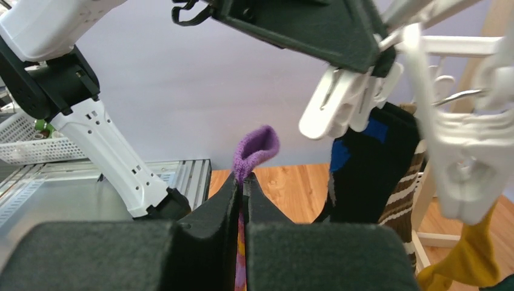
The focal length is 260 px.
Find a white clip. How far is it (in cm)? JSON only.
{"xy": [329, 111], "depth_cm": 12.1}
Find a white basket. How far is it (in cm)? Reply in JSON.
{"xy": [23, 151], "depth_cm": 77.1}
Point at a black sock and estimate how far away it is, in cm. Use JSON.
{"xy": [373, 151], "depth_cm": 18.5}
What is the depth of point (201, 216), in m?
0.084
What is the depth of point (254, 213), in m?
0.087
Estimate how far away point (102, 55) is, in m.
0.629
